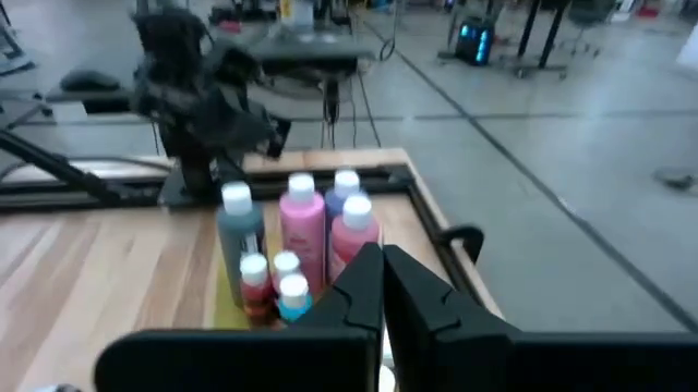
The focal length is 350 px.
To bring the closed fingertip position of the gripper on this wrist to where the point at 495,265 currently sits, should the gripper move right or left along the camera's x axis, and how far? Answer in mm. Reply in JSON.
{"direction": "right", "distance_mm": 722}

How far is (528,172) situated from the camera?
99.13 inches

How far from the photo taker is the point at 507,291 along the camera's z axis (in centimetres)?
164.1

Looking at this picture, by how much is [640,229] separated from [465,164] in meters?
1.09

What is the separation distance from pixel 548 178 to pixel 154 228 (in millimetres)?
2578

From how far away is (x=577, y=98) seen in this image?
3828 mm

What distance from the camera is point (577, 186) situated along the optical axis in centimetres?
240.6

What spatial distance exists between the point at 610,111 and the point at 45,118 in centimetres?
509.5

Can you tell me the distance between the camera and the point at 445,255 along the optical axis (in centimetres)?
52.4

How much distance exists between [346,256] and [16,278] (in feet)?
1.46

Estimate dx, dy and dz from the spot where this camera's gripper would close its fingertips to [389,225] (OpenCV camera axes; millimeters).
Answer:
(57, 27, 480)

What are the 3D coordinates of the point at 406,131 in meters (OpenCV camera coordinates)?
(0.478, -0.564, 2.980)

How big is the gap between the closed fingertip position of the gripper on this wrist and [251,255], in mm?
294

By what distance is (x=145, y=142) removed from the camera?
253.8 centimetres

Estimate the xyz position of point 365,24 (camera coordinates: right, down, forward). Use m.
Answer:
(0.247, -2.573, 5.230)

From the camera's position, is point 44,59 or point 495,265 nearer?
point 495,265

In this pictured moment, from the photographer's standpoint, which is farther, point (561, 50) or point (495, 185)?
point (561, 50)

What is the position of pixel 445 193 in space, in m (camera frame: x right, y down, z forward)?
(0.613, -0.033, 2.263)

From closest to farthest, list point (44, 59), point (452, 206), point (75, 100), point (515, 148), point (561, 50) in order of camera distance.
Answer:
point (75, 100) < point (452, 206) < point (515, 148) < point (44, 59) < point (561, 50)

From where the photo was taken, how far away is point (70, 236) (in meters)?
0.53

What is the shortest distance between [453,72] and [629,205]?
2779 millimetres

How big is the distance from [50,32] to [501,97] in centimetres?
473.8

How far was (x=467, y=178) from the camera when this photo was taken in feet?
7.96

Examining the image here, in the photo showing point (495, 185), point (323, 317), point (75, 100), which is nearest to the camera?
point (323, 317)

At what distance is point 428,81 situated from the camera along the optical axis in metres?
4.11

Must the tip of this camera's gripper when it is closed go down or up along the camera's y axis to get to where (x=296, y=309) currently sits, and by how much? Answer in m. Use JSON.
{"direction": "down", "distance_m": 0.092}
